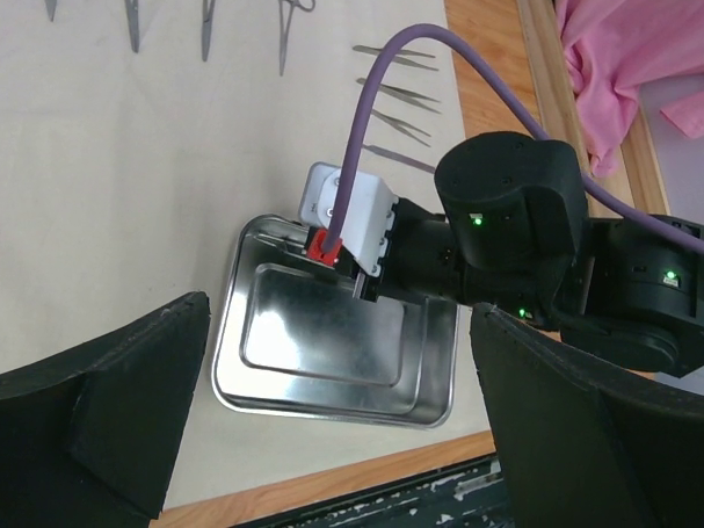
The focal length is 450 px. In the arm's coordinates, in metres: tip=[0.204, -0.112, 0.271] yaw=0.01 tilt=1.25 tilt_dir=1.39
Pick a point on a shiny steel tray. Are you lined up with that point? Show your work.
Shiny steel tray: pixel (305, 348)
Going straight down, the gripper lands at: (179, 361)
Error right in the image ≈ 0.111 m
Error up in the image ≈ 0.020 m
Image right, in the arm's axes = (cos(yaw), sin(yaw)) = (cos(0.01), sin(0.01)) = (1.000, 0.010)
Image up, in the arm's axes = (-sin(yaw), cos(yaw)) = (-0.010, 1.000)
Move = error right × image right + error up × image up = 0.111 × (1.000, 0.010) + 0.020 × (-0.010, 1.000) = (0.111, 0.021) m
Goal = tip + move = (0.204, -0.112) + (0.111, 0.021) = (0.315, -0.091) m
Length of the move = √(0.111² + 0.021²) = 0.113 m
Lined up (within 0.02 m)? 0.113 ≥ 0.02, so no
